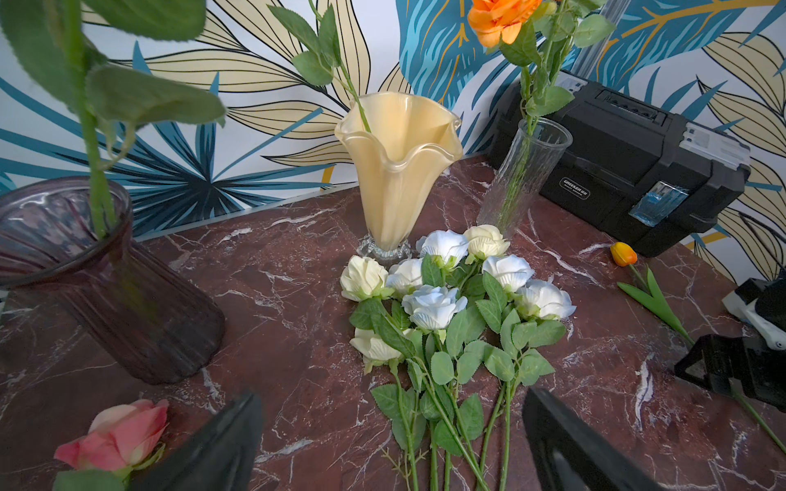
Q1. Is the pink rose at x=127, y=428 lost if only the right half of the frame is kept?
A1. yes

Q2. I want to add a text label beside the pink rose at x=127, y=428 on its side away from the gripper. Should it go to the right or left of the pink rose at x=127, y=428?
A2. left

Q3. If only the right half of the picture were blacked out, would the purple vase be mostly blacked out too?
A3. no

